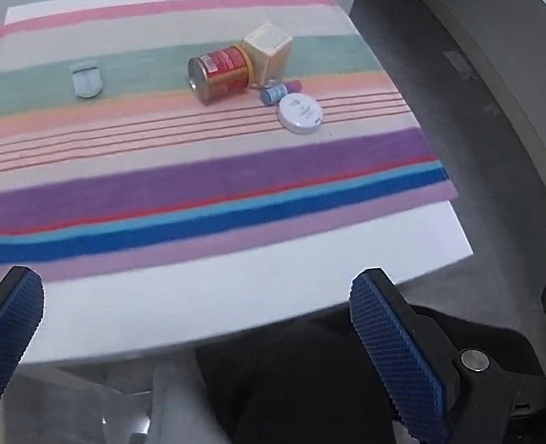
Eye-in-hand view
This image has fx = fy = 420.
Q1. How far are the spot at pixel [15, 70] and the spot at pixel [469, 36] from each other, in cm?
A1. 161.5 centimeters.

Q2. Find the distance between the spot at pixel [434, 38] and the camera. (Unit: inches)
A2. 58.0 inches.

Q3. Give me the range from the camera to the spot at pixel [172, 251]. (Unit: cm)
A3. 39.6 centimeters.

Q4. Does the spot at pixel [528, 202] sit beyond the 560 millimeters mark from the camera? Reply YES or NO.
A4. YES.

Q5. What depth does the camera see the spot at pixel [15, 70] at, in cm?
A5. 44.7 centimeters.

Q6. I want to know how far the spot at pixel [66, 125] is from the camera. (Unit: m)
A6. 0.428 meters.

